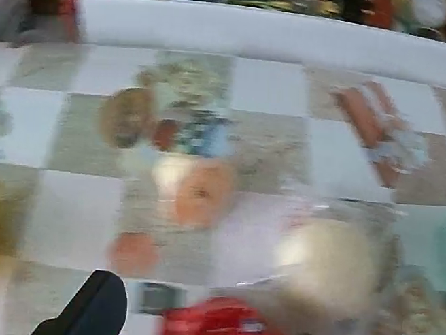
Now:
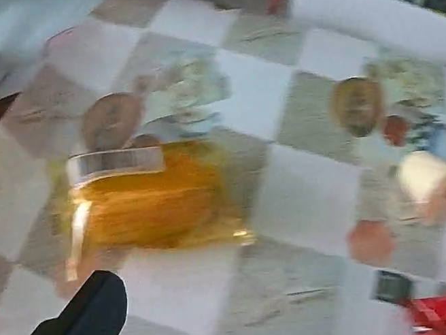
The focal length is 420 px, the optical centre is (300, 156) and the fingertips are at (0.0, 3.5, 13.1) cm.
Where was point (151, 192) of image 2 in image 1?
out of view
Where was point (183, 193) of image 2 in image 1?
out of view
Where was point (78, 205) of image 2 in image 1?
out of view
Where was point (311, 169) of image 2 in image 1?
[76, 189]
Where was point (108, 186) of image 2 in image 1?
out of view
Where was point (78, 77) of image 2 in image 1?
out of view
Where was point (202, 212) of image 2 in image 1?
out of view
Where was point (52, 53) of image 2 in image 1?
out of view
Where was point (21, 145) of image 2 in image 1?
out of view
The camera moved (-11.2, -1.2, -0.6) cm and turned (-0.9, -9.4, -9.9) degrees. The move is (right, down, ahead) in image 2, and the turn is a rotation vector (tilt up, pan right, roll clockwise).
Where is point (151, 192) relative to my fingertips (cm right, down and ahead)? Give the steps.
Same point in image 1: out of view, so can't triangulate
Estimated depth: about 19.7 cm
Right of the camera: about -7.3 cm
Down from the camera: about 1.8 cm
Offset = (right, down, depth) - fingertips = (-7.3, 1.8, 19.7) - (0.0, 3.5, 13.1) = (-7.3, -1.7, 6.6) cm
Would the fingertips close on that exact spot? no
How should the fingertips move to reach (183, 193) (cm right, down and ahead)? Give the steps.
Same point in image 1: out of view, so can't triangulate
Estimated depth: about 20.3 cm
Right of the camera: about -5.8 cm
Down from the camera: about 1.9 cm
Offset = (right, down, depth) - fingertips = (-5.8, 1.9, 20.3) - (0.0, 3.5, 13.1) = (-5.8, -1.6, 7.2) cm
Would the fingertips close on that exact spot? no
